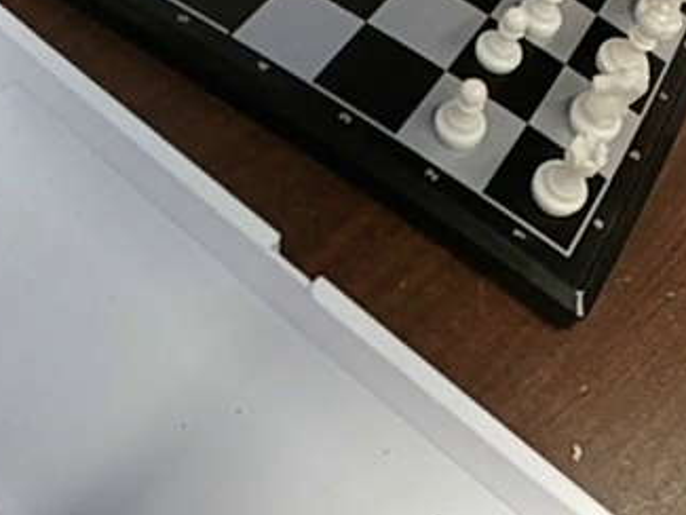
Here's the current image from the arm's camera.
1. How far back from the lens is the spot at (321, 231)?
~21.8 centimeters
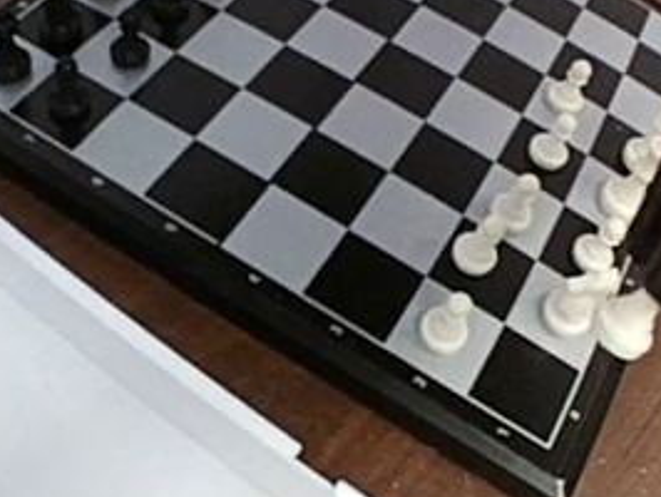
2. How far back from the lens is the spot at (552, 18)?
~37.8 centimeters
